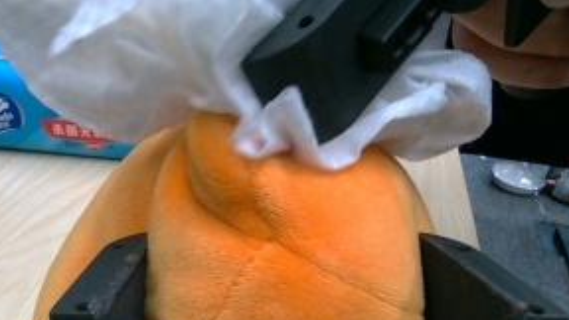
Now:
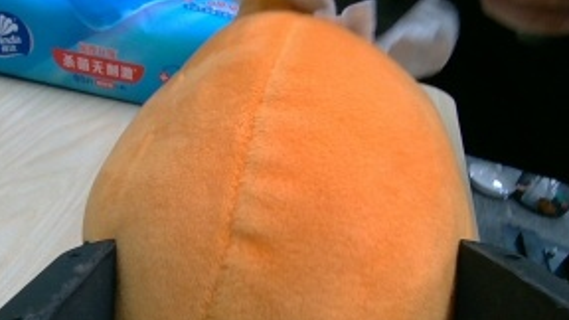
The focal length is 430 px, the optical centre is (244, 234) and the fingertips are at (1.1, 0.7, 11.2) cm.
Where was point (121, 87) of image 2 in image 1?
[109, 147]
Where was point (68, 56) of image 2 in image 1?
[57, 125]
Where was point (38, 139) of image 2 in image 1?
[33, 208]
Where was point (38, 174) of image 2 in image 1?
[32, 244]
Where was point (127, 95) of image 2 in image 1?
[115, 153]
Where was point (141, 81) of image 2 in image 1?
[127, 140]
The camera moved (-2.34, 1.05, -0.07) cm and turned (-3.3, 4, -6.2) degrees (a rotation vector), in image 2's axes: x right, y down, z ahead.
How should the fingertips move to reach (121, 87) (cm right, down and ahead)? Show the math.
Match in image 1: (109, 147)
Lens distortion: small
Corrected for the turn = (109, 147) rotated by (3.3, -4, 6.2) degrees = (85, 102)
Disparity in x = 85 − 121 = -36 px
Pixels from centre = 85 − 244 = -159 px
Depth = (focal length × move right − pixels from centre × move ahead) ÷ disparity = (430 × (-2.34) − (-159) × (-0.07)) ÷ (-36) = (-1006.2 − 11.13) ÷ (-36) = -1017.33 ÷ (-36) = 28.3 cm
Right of the camera = (x − centre x) × depth ÷ focal length = (121 − 244) × 28.3 ÷ 430 = -8.1 cm
Down from the camera = (y − centre y) × depth ÷ focal length = (87 − 234) × 28.3 ÷ 430 = -9.7 cm
From the fingertips = (right, down, depth) − fingertips = (-8.1, -9.7, 28.3) − (1.1, 0.7, 11.2) = (-9.2, -10.4, 17.1) cm
Is that point where the fingertips would close? no
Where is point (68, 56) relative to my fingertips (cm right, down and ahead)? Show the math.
Match in image 1: (57, 125)
Lens distortion: small
Corrected for the turn = (57, 125) rotated by (3.3, -4, 6.2) degrees = (31, 72)
Disparity in x = 31 − 68 = -37 px
Pixels from centre = 31 − 244 = -213 px
Depth = (focal length × move right − pixels from centre × move ahead) ÷ disparity = (430 × (-2.34) − (-213) × (-0.07)) ÷ (-37) = (-1006.2 − 14.91) ÷ (-37) = -1021.11 ÷ (-37) = 27.6 cm
Right of the camera ≈ -11.5 cm
Down from the camera ≈ -11.6 cm
From the fingertips = (right, down, depth) − fingertips = (-11.5, -11.6, 27.6) − (1.1, 0.7, 11.2) = (-12.6, -12.3, 16.4) cm
Is that point where the fingertips would close? no
